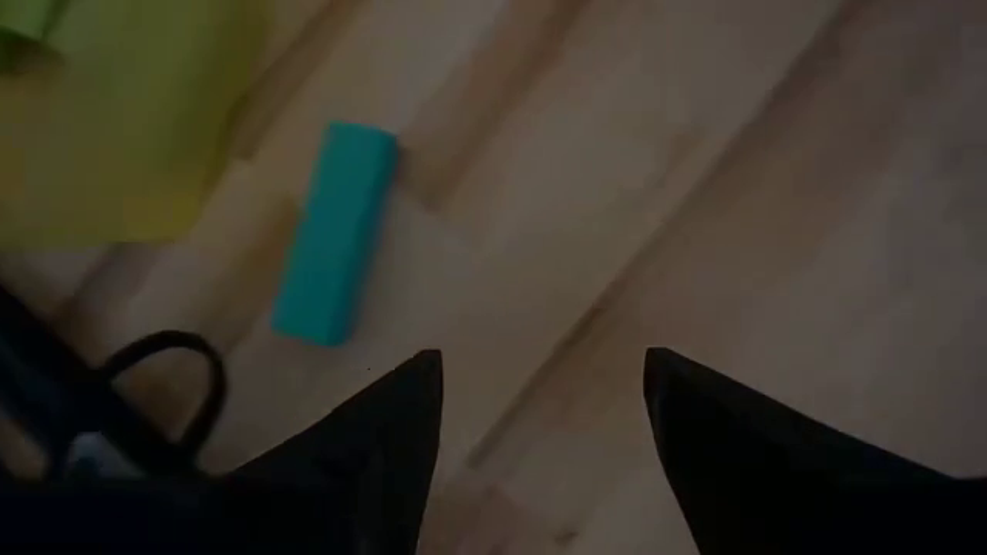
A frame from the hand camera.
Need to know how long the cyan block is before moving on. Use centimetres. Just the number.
7.9
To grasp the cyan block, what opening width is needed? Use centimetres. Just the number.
2.8
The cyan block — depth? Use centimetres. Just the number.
17.4
